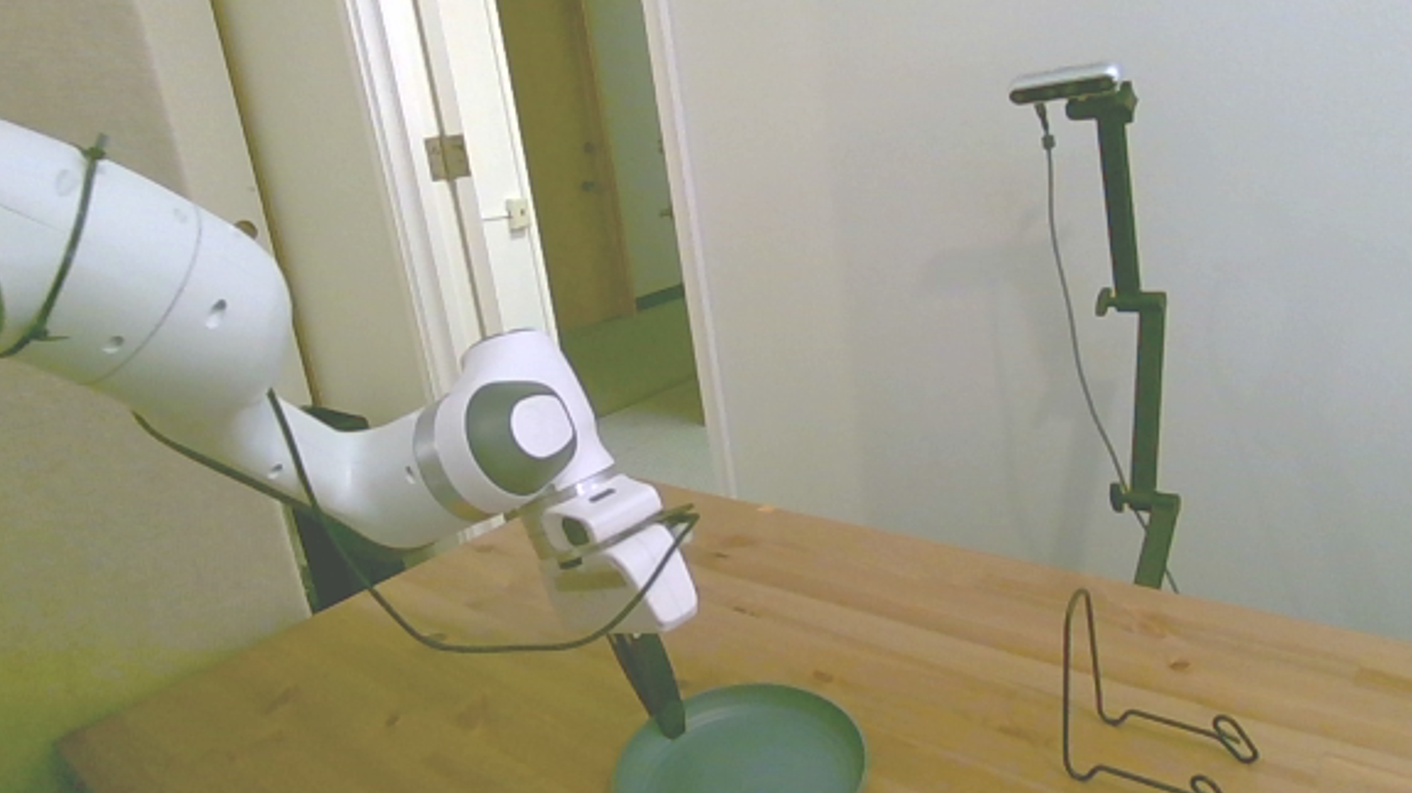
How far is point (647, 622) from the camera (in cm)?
72.5
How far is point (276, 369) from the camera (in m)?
0.538
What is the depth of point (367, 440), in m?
0.710
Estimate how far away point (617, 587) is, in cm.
74.5
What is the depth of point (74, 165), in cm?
45.4
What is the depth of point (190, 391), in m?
0.504
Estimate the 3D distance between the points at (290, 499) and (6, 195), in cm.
29.1
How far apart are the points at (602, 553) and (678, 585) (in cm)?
6.1
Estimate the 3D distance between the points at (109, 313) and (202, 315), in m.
0.039
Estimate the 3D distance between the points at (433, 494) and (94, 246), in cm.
28.0
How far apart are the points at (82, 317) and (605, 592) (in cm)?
42.0
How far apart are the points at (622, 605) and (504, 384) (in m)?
0.195
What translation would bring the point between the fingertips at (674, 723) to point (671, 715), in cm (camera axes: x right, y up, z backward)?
-0.1, 1.0, 1.0
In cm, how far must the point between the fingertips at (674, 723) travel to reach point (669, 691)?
3.2
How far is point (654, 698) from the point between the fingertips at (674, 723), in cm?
3.4
